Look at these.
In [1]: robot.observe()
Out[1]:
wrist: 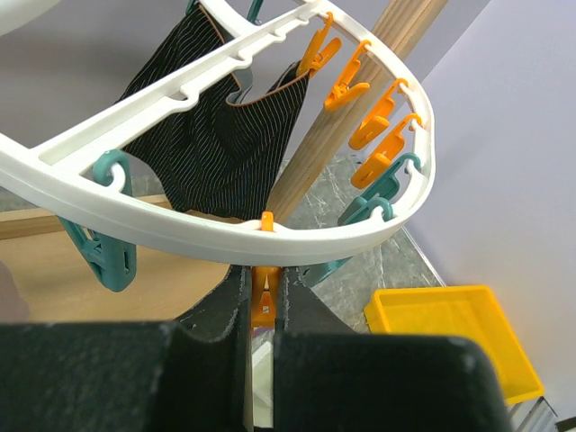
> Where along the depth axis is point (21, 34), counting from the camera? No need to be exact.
About 16 inches from the camera.
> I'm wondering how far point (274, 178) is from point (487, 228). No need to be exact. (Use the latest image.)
I get 24 inches.
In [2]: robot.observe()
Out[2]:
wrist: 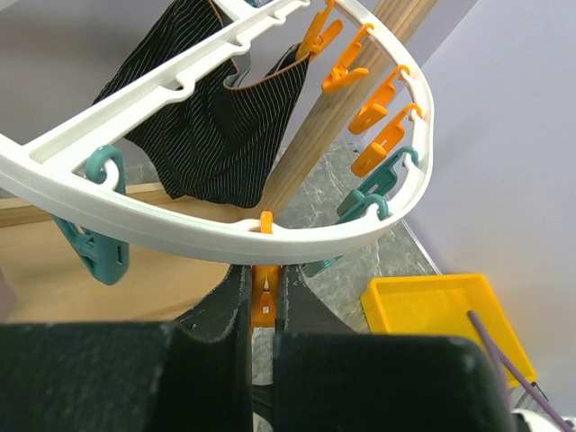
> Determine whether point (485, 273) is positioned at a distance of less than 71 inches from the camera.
Yes.
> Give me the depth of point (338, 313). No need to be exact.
Point (338, 313) sits about 27 inches away.
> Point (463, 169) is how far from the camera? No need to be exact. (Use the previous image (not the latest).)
Roughly 33 inches from the viewpoint.
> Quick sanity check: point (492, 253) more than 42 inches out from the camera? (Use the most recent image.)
No.
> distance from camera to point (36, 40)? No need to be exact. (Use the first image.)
About 16 inches from the camera.
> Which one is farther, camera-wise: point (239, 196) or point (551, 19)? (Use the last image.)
My answer is point (551, 19).
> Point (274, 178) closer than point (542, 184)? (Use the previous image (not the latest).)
Yes.
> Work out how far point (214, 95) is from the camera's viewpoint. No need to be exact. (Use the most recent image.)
Maybe 15 inches.
